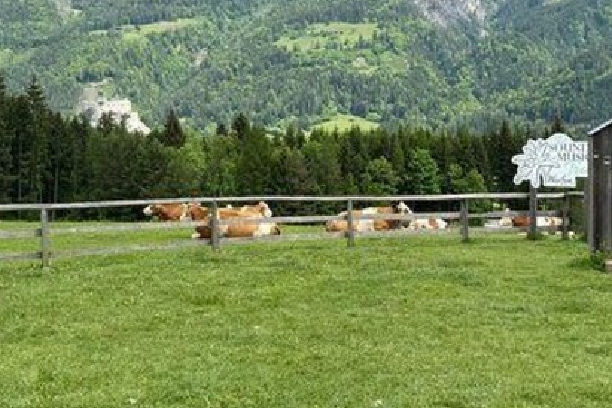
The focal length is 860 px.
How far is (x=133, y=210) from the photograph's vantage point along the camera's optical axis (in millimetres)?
74080

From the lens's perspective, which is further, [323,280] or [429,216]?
[429,216]

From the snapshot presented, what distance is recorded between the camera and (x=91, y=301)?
48.7ft

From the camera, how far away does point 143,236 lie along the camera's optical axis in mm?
32567

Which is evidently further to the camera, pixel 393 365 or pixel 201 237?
pixel 201 237

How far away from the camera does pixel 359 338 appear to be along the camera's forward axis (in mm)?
11406

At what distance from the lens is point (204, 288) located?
15868 millimetres

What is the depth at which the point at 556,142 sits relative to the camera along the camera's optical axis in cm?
2350

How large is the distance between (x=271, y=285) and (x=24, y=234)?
9811 mm

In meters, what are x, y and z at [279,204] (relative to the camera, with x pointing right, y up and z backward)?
(-2.35, -0.01, -77.76)

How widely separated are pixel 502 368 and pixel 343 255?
35.1 ft

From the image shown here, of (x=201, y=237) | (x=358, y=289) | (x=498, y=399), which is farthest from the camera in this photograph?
(x=201, y=237)

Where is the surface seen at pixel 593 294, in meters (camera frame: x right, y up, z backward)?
(4.88, -1.53, -14.46)

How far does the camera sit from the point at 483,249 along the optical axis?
2177cm

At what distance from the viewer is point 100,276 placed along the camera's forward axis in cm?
1762

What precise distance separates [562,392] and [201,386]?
3.68 m

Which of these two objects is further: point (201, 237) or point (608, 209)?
point (201, 237)

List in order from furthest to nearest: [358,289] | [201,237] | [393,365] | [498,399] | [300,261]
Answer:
[201,237] > [300,261] > [358,289] > [393,365] > [498,399]

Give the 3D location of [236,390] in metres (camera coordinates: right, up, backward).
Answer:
(-0.70, -1.90, -9.05)

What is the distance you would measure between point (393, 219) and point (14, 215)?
57.0m

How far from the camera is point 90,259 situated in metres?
20.3

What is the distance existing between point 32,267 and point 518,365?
12502 mm

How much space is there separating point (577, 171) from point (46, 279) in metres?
14.0
